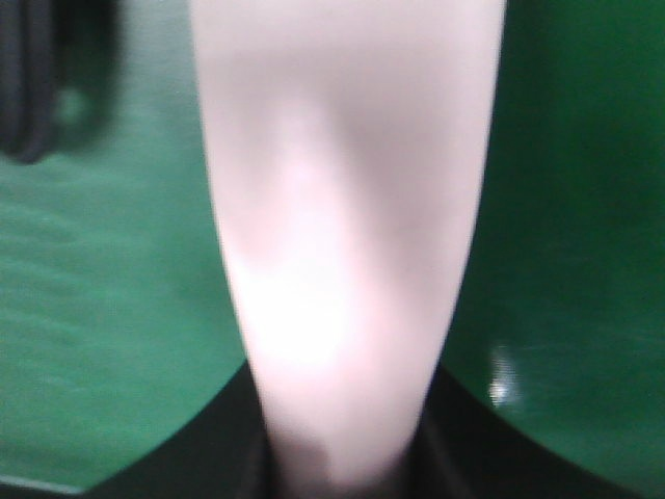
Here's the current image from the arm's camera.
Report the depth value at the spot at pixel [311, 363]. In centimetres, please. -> about 8.4 centimetres
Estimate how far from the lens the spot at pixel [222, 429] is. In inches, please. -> about 3.0 inches
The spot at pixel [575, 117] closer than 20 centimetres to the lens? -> yes
